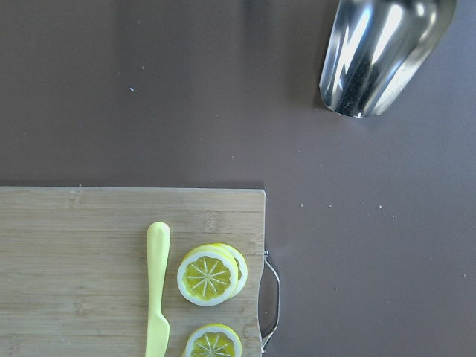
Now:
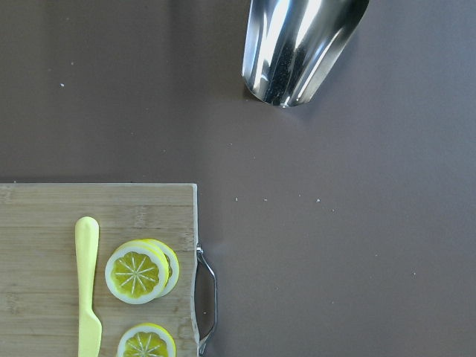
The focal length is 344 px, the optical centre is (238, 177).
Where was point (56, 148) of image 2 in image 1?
[124, 152]
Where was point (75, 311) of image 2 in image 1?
[143, 312]
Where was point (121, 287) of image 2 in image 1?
[192, 290]
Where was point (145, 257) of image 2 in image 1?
[217, 261]
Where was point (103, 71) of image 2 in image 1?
[174, 75]
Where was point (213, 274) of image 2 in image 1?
[277, 276]
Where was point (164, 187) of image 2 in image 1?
[235, 193]
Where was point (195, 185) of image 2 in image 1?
[263, 191]
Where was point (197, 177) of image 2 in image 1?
[264, 183]
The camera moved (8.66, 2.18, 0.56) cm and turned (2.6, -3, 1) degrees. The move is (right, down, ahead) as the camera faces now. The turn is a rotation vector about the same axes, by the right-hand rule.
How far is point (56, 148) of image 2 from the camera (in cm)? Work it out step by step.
In image 1: (124, 152)
Lens distortion: small
Corrected for the turn = (124, 152) rotated by (-2.6, 3, -1) degrees = (144, 170)
Disparity in x = 144 − 56 = 88 px
Pixels from centre = 144 − 238 = -94 px
Depth = (focal length × move right − pixels from centre × move ahead) / disparity = (344 × 8.66 − (-94) × 0.56) / 88 = (2979.04 − (-52.64)) / 88 = 3031.68 / 88 = 34.5 cm
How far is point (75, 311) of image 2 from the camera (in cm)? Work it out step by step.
In image 1: (143, 312)
Lens distortion: small
Corrected for the turn = (143, 312) rotated by (-2.6, 3, -1) degrees = (163, 330)
Disparity in x = 163 − 75 = 88 px
Pixels from centre = 163 − 238 = -75 px
Depth = (focal length × move right − pixels from centre × move ahead) / disparity = (344 × 8.66 − (-75) × 0.56) / 88 = (2979.04 − (-42)) / 88 = 3021.04 / 88 = 34.3 cm
